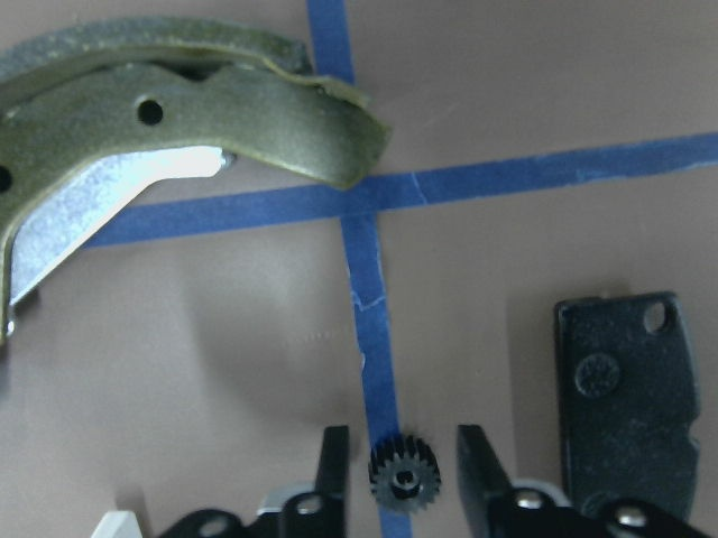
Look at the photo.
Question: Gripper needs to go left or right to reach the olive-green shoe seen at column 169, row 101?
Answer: left

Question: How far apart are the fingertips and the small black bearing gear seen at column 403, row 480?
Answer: roughly 0.7 cm

